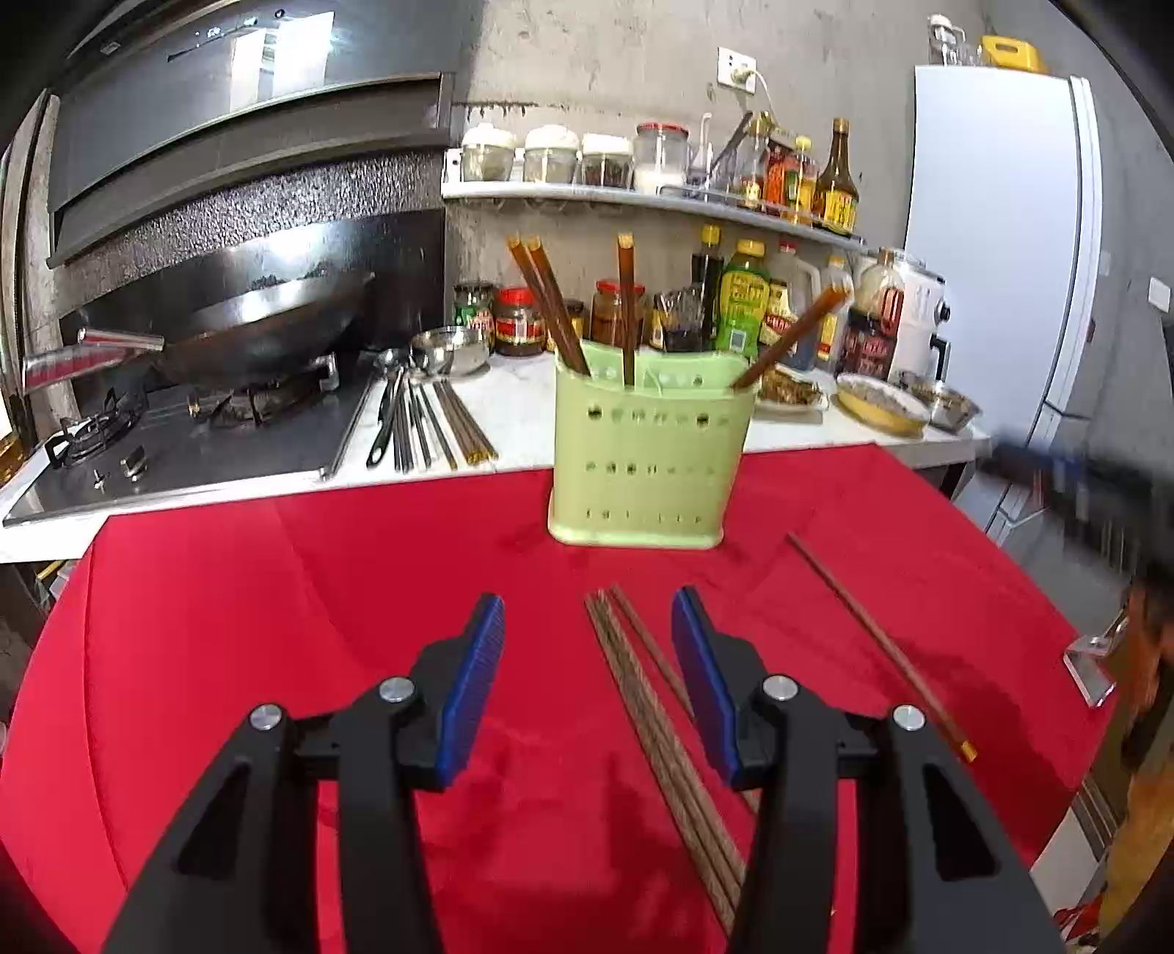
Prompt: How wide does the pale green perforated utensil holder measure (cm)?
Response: approximately 13.2 centimetres

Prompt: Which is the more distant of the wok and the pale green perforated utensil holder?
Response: the wok

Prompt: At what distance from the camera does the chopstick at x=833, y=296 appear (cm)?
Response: approximately 19.6 centimetres

